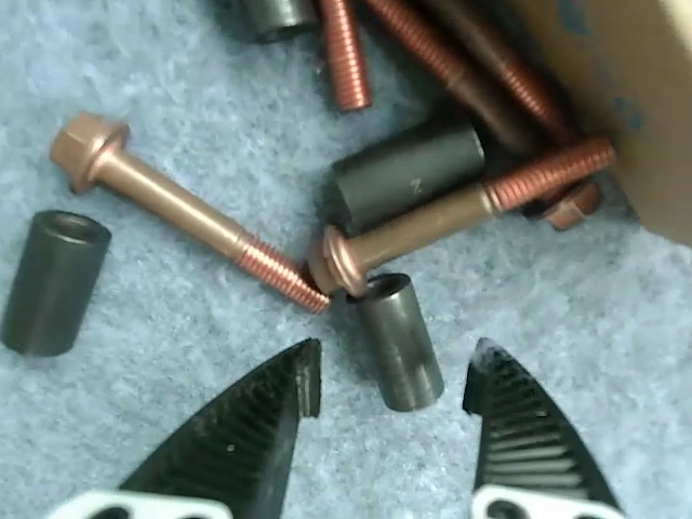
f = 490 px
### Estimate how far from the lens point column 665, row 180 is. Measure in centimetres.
approx. 10.4 cm

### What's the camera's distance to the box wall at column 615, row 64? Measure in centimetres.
approx. 9.0 cm

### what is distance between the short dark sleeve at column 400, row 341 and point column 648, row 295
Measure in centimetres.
approx. 7.4 cm

